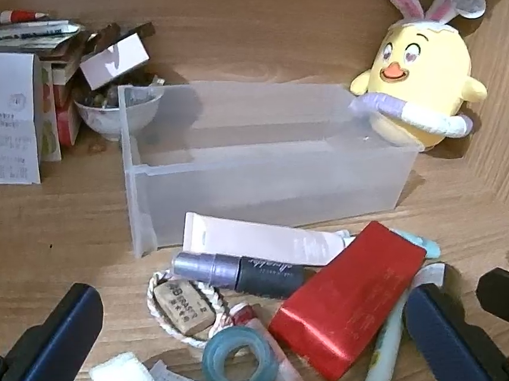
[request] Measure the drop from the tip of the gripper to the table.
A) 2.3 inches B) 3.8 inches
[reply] B) 3.8 inches
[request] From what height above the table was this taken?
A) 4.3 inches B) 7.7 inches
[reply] B) 7.7 inches
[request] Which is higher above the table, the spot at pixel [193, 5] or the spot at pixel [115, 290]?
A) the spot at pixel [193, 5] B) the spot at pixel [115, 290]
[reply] A) the spot at pixel [193, 5]
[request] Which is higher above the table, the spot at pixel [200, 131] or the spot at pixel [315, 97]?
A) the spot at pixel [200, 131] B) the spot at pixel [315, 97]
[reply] B) the spot at pixel [315, 97]
